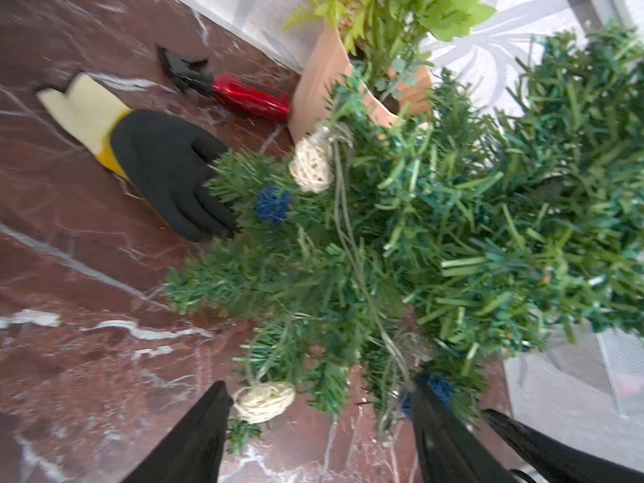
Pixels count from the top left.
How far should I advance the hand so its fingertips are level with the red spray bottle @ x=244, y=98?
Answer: Around 39.8 cm.
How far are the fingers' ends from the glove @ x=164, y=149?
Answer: Around 33.8 cm.
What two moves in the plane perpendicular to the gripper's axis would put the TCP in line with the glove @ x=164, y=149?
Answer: 18.8 cm left, 3.1 cm up.
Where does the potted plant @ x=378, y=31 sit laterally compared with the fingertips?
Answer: 7.6 cm right.
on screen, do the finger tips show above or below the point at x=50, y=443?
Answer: Above.
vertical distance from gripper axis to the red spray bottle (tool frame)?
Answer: 8.3 cm up.
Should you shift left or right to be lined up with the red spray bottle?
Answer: Left.
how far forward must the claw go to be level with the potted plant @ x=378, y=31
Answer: Around 35.8 cm.
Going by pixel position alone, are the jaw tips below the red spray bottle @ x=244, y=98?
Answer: Yes.
